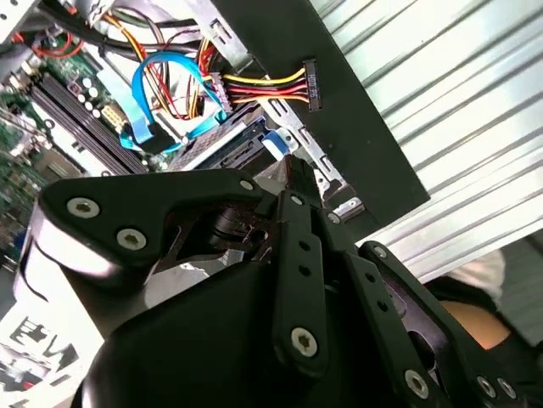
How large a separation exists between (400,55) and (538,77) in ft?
0.472

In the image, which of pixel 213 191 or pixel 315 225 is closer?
pixel 213 191

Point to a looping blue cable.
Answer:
(138,83)

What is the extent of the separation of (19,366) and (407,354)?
1.514ft

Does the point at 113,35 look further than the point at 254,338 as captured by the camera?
Yes

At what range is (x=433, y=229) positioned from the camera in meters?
0.433

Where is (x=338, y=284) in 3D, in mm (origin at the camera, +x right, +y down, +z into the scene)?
(20, 24, 100)

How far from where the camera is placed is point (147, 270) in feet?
0.234

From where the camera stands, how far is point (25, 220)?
0.414 metres

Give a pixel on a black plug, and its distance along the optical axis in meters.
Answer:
[310,85], 0.159 meters

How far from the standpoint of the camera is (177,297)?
0.233ft

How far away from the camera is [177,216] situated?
0.093 m

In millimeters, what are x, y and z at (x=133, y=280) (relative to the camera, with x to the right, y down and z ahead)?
(-29, 17, 71)

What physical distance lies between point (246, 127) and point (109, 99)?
7.78 inches

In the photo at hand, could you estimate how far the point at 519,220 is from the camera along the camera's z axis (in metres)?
0.420

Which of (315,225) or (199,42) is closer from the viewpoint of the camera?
(315,225)

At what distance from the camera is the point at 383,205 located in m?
0.210

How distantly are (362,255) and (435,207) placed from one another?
1.120ft

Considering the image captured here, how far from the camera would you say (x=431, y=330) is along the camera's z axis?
100mm
